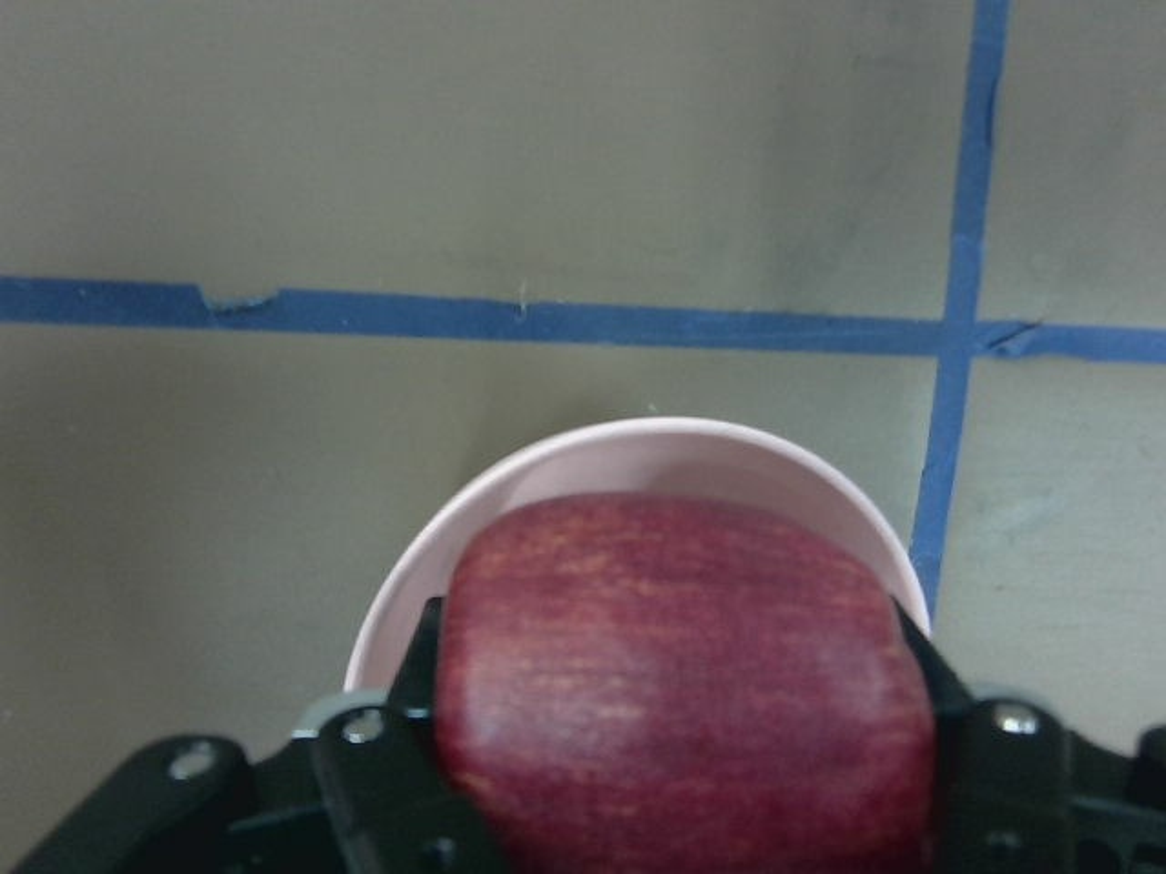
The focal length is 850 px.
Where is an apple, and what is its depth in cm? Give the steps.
Position in the image: (682, 687)
Edges: (436, 683), (922, 683)
Size in pixels = 922 - 436 = 486 px
Physical size ≈ 6.7 cm
Depth = focal length · physical size / size in pixels = 850 · 6.7 / 486 = 11.7 cm
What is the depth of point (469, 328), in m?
0.202
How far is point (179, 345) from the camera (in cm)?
19.0
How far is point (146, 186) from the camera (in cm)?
18.3
